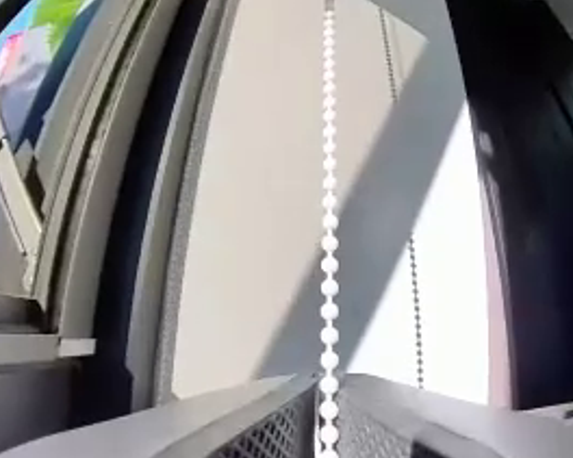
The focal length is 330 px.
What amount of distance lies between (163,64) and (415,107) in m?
0.228

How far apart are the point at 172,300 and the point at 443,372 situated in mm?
208

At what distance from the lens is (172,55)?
10.52 inches

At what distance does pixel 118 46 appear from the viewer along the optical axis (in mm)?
227

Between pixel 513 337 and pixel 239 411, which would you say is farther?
pixel 513 337

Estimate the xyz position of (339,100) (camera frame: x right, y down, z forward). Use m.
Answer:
(0.047, -0.115, 0.278)

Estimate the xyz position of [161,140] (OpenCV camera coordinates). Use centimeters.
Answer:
(-9.9, -6.9, 24.7)

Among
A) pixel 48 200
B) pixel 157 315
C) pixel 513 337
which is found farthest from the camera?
pixel 513 337

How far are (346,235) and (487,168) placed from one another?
19.8cm

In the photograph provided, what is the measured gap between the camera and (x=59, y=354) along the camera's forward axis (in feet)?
0.561

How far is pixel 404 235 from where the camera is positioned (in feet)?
0.789

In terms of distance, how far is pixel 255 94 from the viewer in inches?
11.31

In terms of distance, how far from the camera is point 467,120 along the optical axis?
261 millimetres

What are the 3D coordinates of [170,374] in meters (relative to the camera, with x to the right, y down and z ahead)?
(-0.087, 0.108, 0.230)

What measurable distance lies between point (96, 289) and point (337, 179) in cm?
19.4

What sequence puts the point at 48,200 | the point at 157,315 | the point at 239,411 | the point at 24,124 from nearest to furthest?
1. the point at 239,411
2. the point at 48,200
3. the point at 157,315
4. the point at 24,124

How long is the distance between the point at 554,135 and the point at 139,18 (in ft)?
1.966

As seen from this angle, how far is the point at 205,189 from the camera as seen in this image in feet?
0.873

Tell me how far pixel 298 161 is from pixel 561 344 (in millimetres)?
414

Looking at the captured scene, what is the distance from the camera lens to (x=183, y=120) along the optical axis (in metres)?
0.264

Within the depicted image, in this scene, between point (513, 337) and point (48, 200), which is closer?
point (48, 200)

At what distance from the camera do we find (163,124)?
9.85 inches

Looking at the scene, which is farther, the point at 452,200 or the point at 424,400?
the point at 452,200
